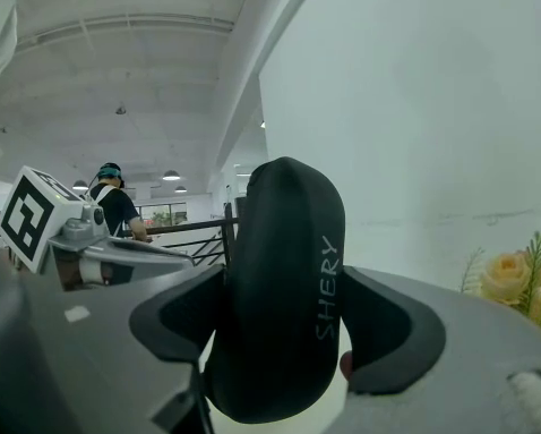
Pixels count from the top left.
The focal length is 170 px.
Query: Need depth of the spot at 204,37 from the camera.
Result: 5 ft
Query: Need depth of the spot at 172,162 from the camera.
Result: 16 ft
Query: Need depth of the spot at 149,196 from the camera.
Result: 18 ft
